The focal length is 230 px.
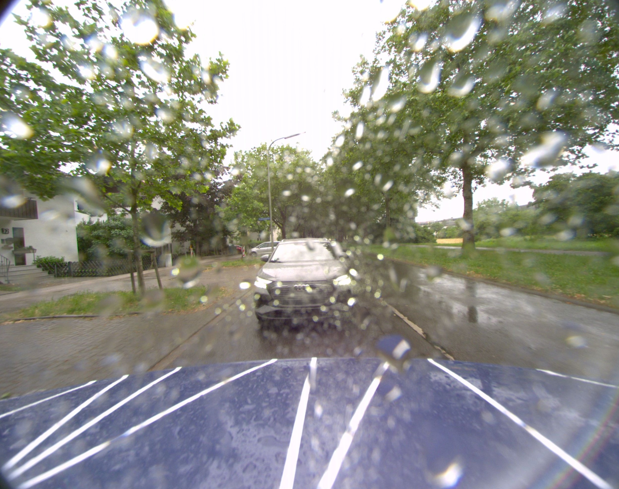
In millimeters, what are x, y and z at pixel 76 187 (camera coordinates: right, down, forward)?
(-6397, -1573, 6396)

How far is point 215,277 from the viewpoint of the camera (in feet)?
38.1

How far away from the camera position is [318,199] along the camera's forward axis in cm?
3192

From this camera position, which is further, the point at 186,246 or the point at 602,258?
the point at 186,246

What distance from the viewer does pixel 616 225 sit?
60.5ft

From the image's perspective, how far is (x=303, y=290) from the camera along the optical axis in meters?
3.78

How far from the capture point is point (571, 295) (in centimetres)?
512

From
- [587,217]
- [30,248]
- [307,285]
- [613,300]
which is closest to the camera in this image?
[307,285]

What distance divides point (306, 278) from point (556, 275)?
854cm

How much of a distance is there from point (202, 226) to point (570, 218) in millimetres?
35102

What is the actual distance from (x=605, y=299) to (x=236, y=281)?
35.6 ft

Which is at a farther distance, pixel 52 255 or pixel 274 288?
pixel 52 255

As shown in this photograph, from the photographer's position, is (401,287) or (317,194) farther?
(317,194)

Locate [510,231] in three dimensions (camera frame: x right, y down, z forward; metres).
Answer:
(39.21, -2.56, 43.01)

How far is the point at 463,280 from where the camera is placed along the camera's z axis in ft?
26.4

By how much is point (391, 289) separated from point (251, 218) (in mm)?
11666

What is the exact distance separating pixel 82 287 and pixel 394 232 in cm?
5175

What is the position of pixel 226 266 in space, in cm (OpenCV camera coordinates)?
(-561, 149, 1556)

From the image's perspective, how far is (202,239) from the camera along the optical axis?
873 inches

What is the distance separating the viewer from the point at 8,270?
11238mm

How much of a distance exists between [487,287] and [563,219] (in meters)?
27.0

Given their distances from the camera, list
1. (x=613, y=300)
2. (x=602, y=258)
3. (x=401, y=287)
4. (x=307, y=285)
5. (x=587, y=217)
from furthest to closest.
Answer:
(x=587, y=217) → (x=602, y=258) → (x=401, y=287) → (x=613, y=300) → (x=307, y=285)

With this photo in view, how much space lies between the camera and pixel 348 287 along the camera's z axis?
402cm
